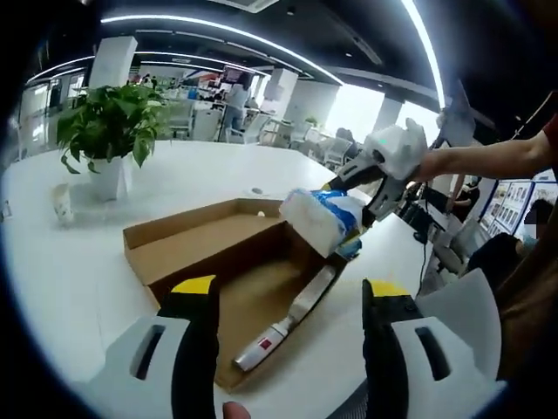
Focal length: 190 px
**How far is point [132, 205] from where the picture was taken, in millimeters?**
355 mm.

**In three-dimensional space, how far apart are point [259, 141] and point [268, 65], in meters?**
4.728 m.

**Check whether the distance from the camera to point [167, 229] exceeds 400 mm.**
No.

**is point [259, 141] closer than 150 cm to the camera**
No.

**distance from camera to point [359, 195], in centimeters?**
97.7 cm.

